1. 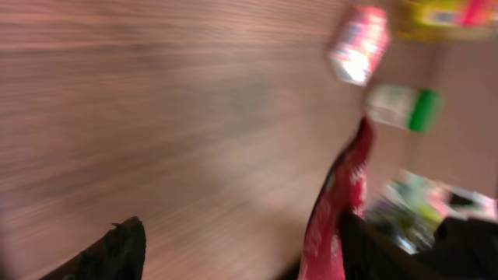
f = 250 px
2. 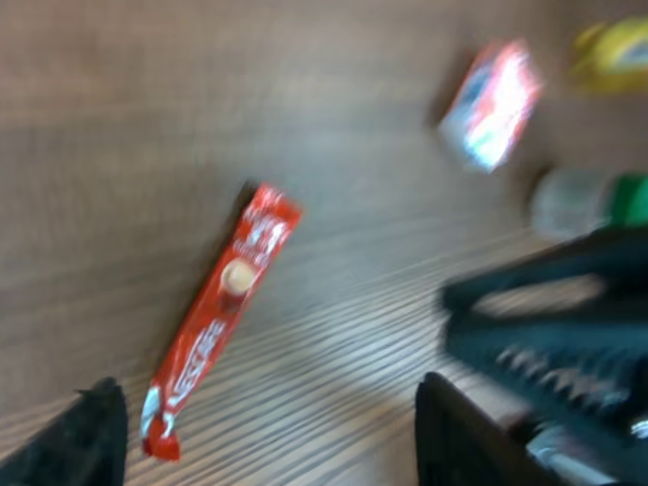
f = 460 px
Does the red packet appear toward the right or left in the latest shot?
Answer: Left.
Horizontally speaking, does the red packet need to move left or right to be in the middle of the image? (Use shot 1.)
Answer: Left.
